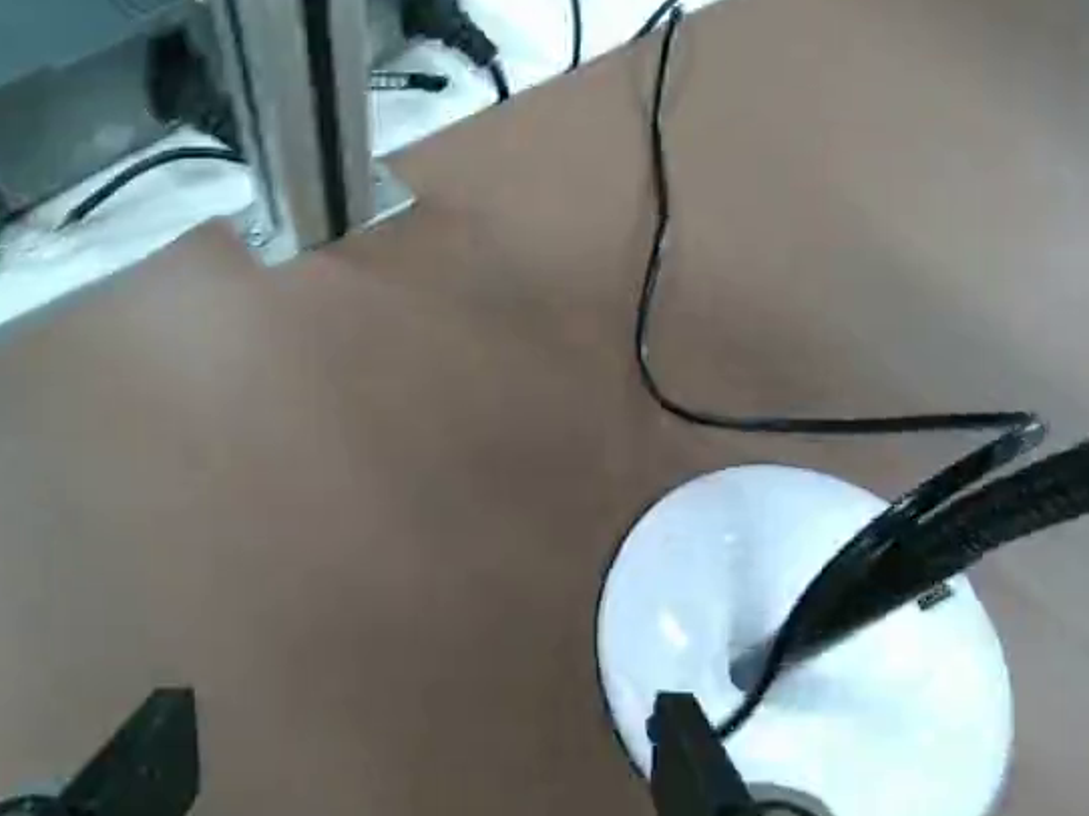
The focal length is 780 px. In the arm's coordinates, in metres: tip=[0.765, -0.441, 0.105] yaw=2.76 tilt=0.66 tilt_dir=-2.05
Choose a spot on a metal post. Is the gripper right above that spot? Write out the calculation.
Metal post: pixel (298, 101)
Going straight down, the gripper lands at: (426, 775)
Gap right in the image ≈ -0.053 m
Gap up in the image ≈ 0.209 m
Image right, in the arm's axes = (cos(yaw), sin(yaw)) = (cos(2.76), sin(2.76)) = (-0.928, 0.372)
Image up, in the arm's axes = (-sin(yaw), cos(yaw)) = (-0.372, -0.928)
Move = gap right × image right + gap up × image up = -0.053 × (-0.928, 0.372) + 0.209 × (-0.372, -0.928) = (-0.029, -0.214) m
Goal = tip + move = (0.765, -0.441) + (-0.029, -0.214) = (0.736, -0.655) m
Distance to move = √((-0.029)² + (-0.214)²) = 0.216 m
Lined up (within 0.02 m)? 0.216 ≥ 0.02, so no
